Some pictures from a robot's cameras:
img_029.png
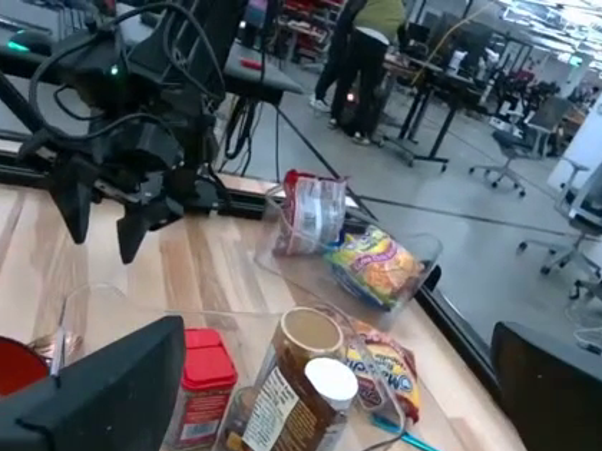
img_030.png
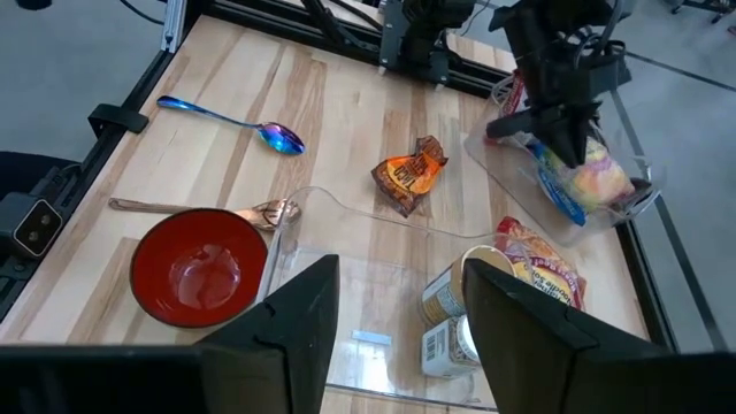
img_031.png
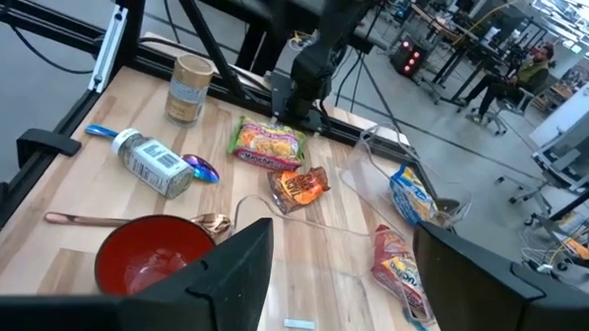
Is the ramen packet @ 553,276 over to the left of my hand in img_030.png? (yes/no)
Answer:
No
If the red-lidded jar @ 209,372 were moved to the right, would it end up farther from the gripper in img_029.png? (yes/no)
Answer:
No
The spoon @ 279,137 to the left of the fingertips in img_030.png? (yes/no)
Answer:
Yes
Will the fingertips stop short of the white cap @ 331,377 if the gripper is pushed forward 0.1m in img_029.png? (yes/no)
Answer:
Yes
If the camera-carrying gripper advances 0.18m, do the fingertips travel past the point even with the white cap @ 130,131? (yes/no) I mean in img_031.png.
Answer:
No
